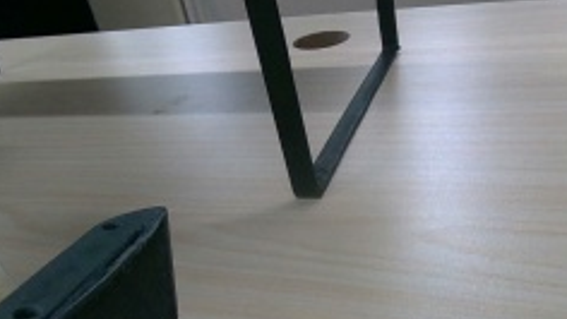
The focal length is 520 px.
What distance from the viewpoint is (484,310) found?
145mm

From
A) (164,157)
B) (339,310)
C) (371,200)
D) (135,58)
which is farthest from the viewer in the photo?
(135,58)

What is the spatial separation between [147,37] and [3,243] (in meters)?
0.33

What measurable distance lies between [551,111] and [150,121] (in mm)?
227

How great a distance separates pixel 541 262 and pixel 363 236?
0.06m

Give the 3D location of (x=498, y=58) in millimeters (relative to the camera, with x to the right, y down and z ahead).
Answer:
(137, -64, 324)

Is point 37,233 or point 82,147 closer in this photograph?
point 37,233

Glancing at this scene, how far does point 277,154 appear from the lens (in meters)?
0.26

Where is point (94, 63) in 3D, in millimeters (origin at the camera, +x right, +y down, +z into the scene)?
(-159, -81, 474)

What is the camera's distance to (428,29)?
40.4cm

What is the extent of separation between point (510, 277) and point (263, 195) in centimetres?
10.9

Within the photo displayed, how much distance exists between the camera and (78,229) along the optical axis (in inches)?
9.05

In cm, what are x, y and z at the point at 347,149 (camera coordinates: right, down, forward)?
(3.1, -0.4, 25.1)

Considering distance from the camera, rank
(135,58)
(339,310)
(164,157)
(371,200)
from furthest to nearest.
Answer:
(135,58)
(164,157)
(371,200)
(339,310)

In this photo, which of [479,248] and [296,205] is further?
[296,205]

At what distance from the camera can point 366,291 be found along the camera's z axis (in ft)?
0.53

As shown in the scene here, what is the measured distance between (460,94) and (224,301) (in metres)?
0.18

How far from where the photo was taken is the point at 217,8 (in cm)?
154.7

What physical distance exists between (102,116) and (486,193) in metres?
0.25

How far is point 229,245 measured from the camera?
0.653 ft

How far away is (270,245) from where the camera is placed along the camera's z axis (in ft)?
0.64

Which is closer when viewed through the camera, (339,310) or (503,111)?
(339,310)

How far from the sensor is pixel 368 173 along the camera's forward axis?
0.23 meters
